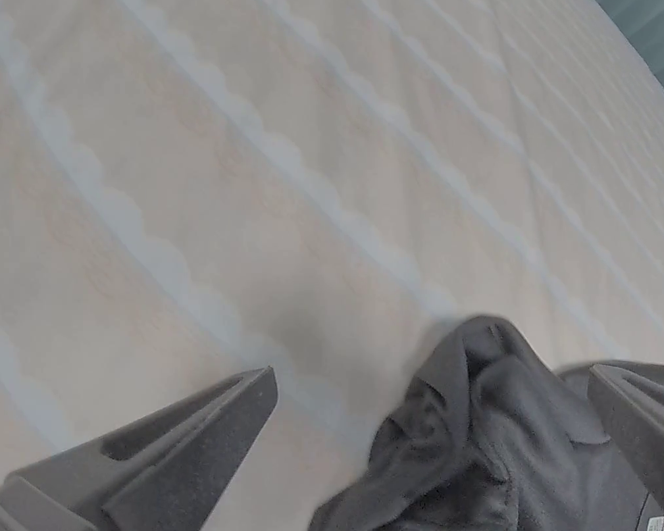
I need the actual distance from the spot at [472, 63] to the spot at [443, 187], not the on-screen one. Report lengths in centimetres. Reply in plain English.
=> Taking depth into account, the spot at [472, 63] and the spot at [443, 187] are 14.3cm apart.
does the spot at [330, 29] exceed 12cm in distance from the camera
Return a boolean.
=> True
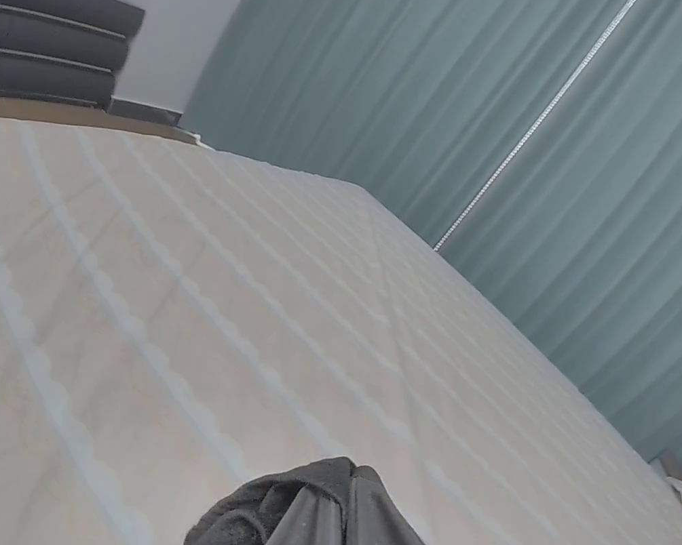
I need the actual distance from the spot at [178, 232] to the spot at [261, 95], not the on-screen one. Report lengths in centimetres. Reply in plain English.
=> Taking depth into account, the spot at [178, 232] and the spot at [261, 95] are 155.9cm apart.
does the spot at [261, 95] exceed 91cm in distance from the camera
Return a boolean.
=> True
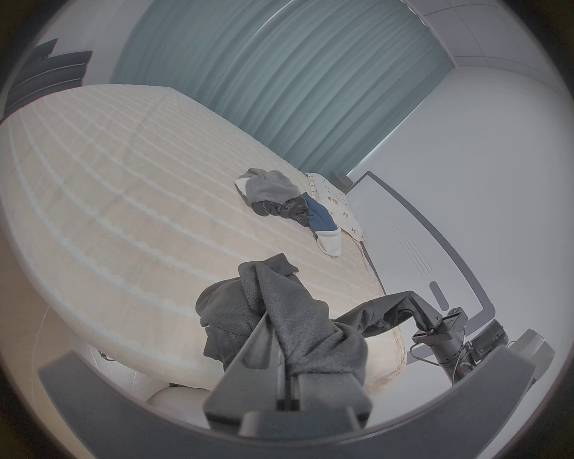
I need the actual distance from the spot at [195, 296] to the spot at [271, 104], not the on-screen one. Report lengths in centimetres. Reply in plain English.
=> Taking depth into account, the spot at [195, 296] and the spot at [271, 104] are 165.7cm apart.
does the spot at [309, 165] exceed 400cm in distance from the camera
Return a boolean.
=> False
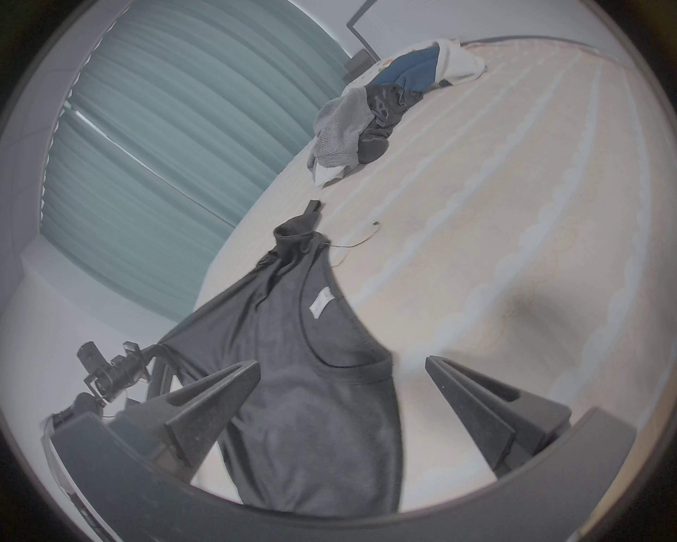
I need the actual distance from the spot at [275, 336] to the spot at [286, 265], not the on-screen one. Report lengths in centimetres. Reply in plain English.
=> Taking depth into account, the spot at [275, 336] and the spot at [286, 265] are 10.7cm apart.
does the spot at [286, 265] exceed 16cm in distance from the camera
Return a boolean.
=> True
